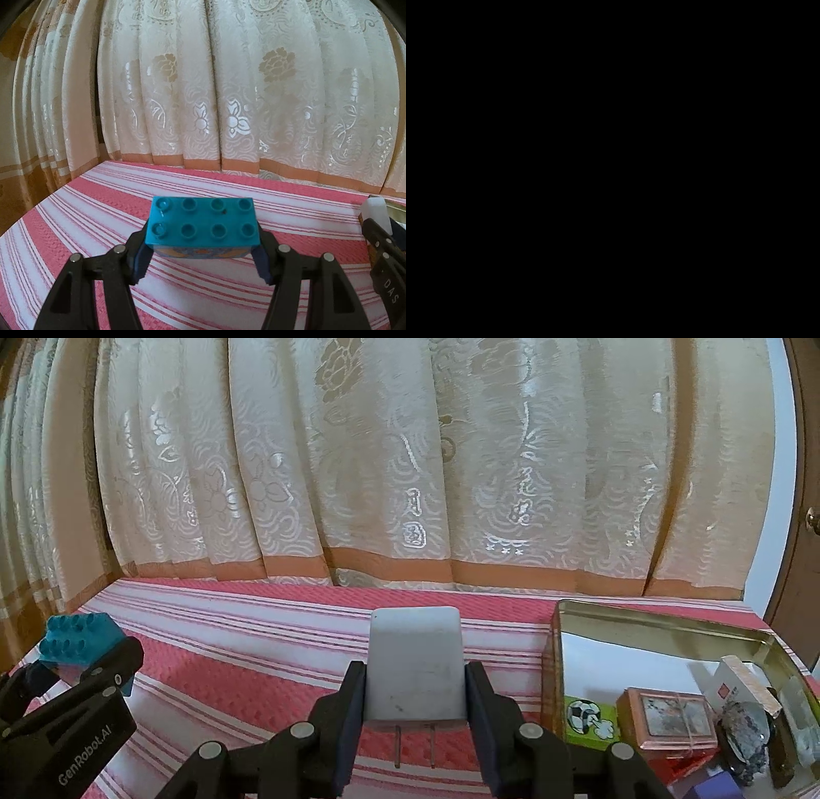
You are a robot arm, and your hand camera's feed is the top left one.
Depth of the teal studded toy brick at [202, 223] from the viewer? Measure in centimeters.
8.3 centimeters
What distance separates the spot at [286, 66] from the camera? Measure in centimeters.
25.6 centimeters
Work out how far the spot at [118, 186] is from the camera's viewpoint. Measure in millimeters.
336 millimeters
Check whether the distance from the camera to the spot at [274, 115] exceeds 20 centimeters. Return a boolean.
True
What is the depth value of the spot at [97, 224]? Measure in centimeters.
21.5 centimeters
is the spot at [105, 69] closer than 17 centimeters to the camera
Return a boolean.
False
